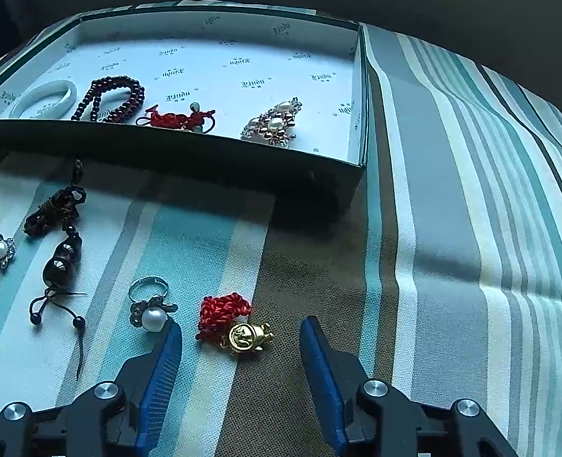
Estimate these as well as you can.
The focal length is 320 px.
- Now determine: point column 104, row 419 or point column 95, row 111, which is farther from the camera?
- Point column 95, row 111.
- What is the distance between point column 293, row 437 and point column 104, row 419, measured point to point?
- About 7.8 cm.
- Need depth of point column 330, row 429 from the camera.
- About 7.0 cm.
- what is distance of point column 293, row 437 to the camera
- About 10.8 cm.
